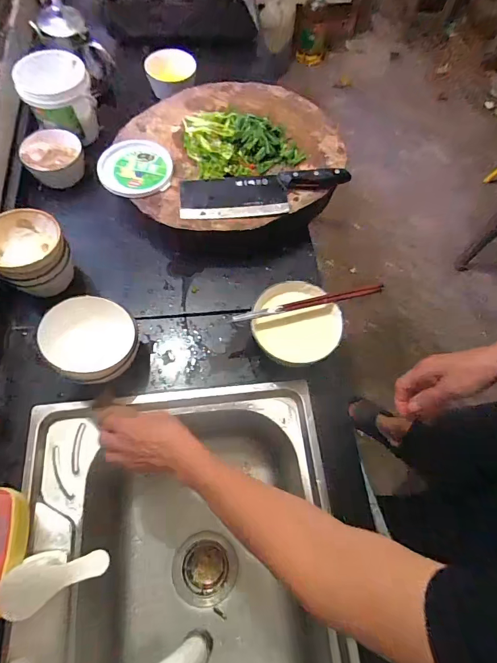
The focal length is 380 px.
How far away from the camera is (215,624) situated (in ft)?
1.972

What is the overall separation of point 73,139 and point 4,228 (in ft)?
0.837

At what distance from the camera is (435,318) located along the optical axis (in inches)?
59.65

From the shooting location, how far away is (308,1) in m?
1.769

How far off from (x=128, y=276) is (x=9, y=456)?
0.329m

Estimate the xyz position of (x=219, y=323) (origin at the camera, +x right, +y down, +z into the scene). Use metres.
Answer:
(-0.048, -0.013, 0.634)

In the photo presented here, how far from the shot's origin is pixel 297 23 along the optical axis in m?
1.842

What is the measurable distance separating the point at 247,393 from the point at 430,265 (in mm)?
1276

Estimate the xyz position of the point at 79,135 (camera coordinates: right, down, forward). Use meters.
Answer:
(-0.323, -0.375, 0.717)

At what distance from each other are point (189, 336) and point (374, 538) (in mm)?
397

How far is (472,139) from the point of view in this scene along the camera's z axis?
1769 millimetres

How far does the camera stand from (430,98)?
1.898 metres

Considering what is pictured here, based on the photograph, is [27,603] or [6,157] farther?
[6,157]

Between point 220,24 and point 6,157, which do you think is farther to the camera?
point 220,24

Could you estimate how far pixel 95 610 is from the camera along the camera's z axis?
55.4cm

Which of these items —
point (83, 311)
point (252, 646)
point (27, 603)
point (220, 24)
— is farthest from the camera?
point (220, 24)

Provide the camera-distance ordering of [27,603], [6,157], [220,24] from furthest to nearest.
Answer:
[220,24]
[6,157]
[27,603]

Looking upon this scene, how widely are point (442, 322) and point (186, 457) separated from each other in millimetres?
1381

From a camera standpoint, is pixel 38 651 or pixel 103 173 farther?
pixel 103 173

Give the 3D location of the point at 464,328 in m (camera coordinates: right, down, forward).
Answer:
(0.855, -0.010, 1.483)

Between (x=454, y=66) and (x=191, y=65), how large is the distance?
181.8 centimetres

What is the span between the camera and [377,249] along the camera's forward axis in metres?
1.594

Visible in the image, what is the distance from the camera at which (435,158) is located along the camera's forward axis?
1.696 meters
